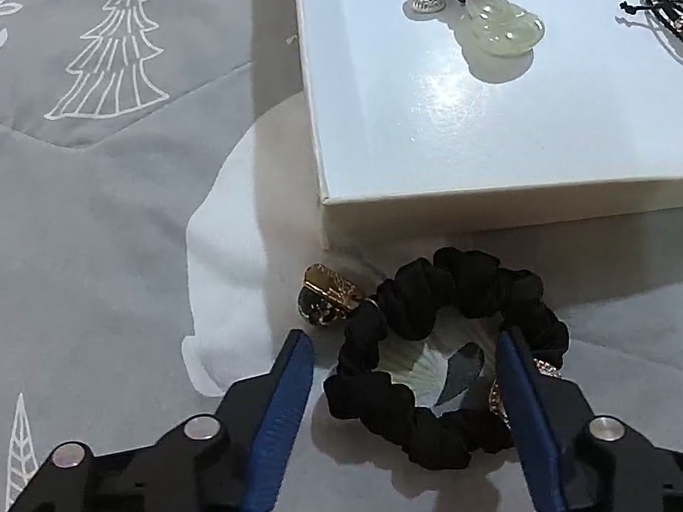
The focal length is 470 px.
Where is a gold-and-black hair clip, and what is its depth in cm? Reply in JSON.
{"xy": [327, 297], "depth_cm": 12.0}
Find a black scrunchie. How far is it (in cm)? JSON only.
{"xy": [446, 355], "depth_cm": 13.1}
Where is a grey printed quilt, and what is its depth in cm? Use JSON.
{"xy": [23, 195], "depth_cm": 12.4}
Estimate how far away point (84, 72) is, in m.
0.146
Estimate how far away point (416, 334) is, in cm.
12.2
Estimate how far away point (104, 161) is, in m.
0.134
